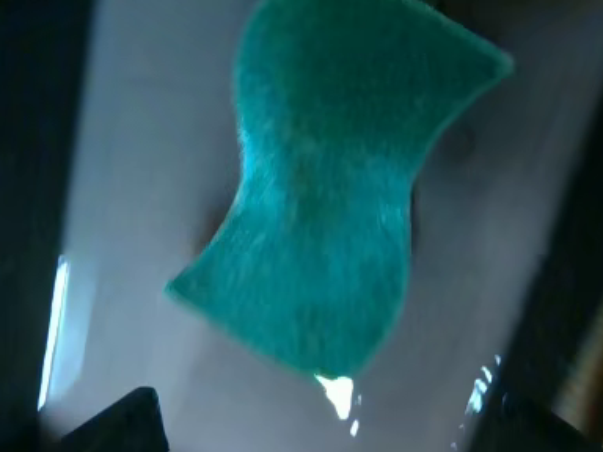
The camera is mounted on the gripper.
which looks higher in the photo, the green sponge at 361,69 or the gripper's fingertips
the green sponge at 361,69

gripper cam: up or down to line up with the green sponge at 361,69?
up

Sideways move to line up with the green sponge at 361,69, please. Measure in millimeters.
10 right

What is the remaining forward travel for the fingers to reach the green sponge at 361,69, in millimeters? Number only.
76

